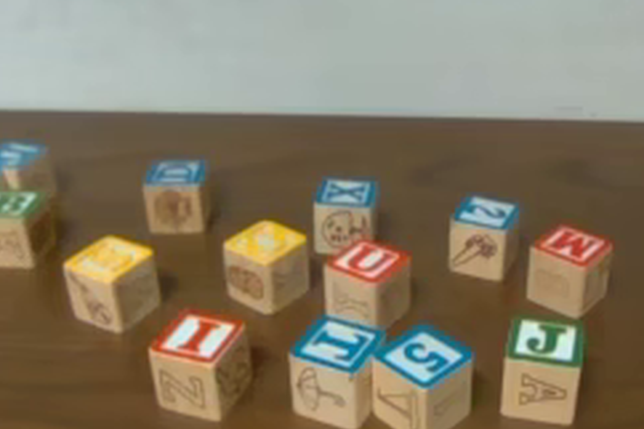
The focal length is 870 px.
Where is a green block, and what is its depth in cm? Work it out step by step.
Pixel: (549, 342)
Edge pixels: (510, 337), (584, 345)
Span in the image = √((584 - 510)² + (345 - 337)²) = 74 px
Actual span ≈ 2.9 cm
Depth = focal length × actual span / span in the image = 870 × 2.9 / 74 = 34.1 cm
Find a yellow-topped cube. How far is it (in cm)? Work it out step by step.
Pixel: (264, 257)
Edge pixels: (266, 222), (266, 313)
Span in the image = 313 - 222 = 91 px
Actual span ≈ 4.3 cm
Depth = focal length × actual span / span in the image = 870 × 4.3 / 91 = 41.1 cm
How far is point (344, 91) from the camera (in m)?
0.614
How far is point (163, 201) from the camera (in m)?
0.462
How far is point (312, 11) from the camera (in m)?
0.586
